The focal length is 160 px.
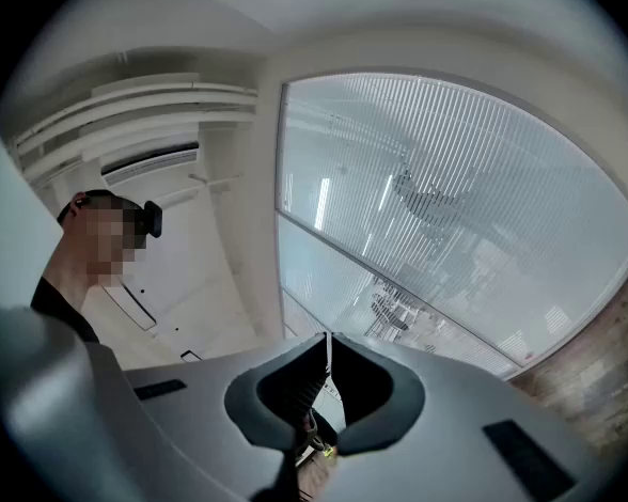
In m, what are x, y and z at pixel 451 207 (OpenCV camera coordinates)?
(0.601, -0.193, 0.557)

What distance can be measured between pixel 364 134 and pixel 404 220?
47.9cm

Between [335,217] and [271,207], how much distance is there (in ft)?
2.347

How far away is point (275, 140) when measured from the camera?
3.558ft

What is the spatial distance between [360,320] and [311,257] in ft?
2.257

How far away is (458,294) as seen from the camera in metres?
0.651

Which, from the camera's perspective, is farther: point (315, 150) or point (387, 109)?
point (315, 150)

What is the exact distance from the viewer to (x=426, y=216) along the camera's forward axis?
64.9 cm

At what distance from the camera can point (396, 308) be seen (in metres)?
0.968

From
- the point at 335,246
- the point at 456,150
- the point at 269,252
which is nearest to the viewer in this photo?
the point at 456,150

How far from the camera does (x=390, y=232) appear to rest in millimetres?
804

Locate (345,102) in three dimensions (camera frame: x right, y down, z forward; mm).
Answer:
(150, -775, 649)

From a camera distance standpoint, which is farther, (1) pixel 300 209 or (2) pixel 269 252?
(2) pixel 269 252

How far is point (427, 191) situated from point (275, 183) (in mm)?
1142

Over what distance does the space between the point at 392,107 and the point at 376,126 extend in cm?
11.7

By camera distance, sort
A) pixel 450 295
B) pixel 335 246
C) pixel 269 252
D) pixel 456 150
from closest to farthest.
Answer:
pixel 456 150 → pixel 450 295 → pixel 335 246 → pixel 269 252

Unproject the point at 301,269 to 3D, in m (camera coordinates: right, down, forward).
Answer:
(-0.121, 0.183, 1.567)

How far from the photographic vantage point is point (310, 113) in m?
0.814

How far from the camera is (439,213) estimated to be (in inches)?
23.69

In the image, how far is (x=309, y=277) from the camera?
60.15 inches

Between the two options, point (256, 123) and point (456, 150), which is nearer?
point (456, 150)

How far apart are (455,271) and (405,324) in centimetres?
53.7

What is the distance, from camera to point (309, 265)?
56.73 inches
